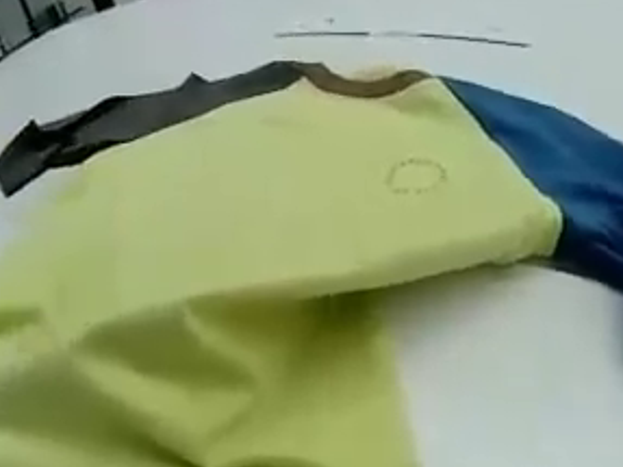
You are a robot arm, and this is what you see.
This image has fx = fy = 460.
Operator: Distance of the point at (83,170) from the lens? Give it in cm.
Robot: about 34.2 centimetres
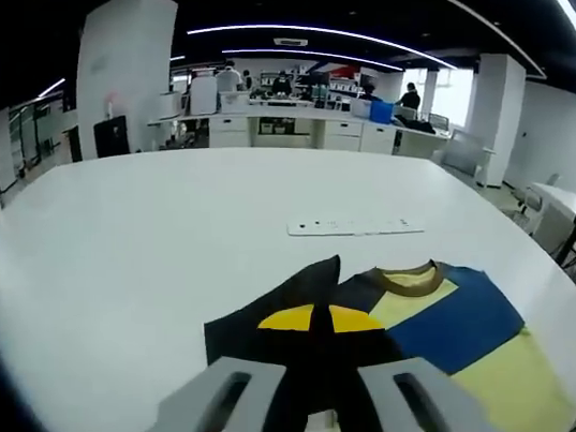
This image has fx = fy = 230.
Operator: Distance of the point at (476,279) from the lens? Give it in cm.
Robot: about 28.9 centimetres
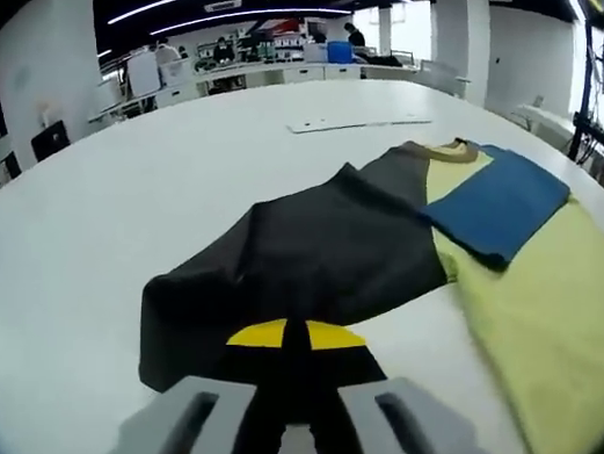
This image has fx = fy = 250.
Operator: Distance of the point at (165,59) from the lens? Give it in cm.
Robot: about 283.3 centimetres
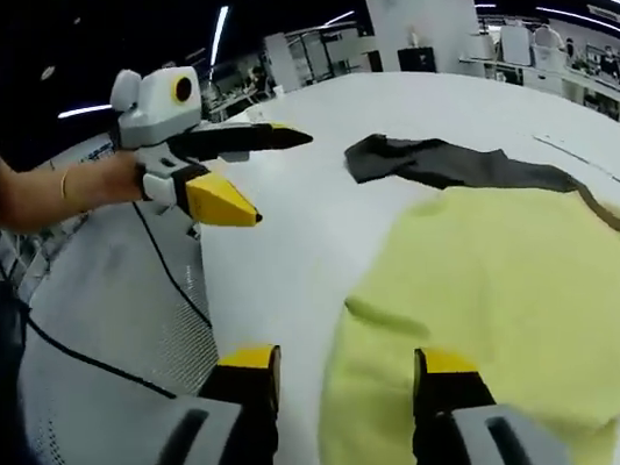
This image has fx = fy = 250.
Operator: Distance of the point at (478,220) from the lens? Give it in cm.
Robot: about 19.7 centimetres
